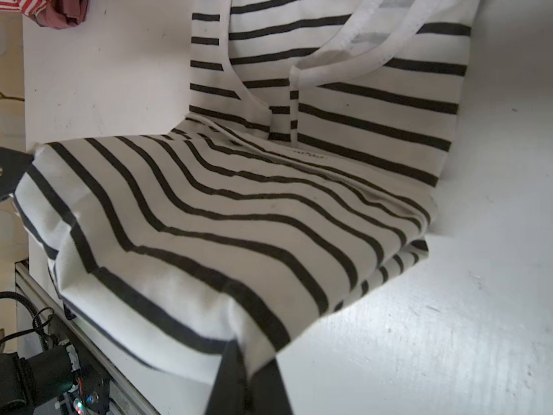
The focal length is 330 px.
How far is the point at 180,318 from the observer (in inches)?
4.05

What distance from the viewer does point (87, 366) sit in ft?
1.60

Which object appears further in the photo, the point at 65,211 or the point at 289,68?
the point at 289,68

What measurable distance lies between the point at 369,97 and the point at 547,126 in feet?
0.26

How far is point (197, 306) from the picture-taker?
10.2cm

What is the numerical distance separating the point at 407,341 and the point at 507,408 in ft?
0.16

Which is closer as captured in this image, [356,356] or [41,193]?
[41,193]

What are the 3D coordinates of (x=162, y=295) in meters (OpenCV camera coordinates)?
(-0.038, 0.026, 0.109)

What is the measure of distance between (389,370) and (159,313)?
168 millimetres

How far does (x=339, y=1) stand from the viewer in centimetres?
19.9

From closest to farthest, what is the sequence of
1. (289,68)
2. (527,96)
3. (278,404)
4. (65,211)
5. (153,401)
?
(278,404), (65,211), (527,96), (289,68), (153,401)

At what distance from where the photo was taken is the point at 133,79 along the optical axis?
336 millimetres

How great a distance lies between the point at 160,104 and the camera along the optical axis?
311 millimetres

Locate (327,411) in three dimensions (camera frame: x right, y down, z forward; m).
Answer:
(0.033, 0.132, 0.255)

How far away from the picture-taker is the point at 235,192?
0.17m

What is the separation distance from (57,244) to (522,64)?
0.710ft

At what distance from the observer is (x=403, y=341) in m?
0.21

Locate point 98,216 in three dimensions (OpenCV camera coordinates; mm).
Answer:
(-74, 3, 132)

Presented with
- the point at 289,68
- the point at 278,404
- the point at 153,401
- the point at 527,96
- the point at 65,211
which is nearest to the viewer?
the point at 278,404

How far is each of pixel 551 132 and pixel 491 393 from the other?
125 mm

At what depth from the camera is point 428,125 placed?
0.18m

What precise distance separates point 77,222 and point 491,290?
0.651 feet

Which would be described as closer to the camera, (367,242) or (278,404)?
(278,404)
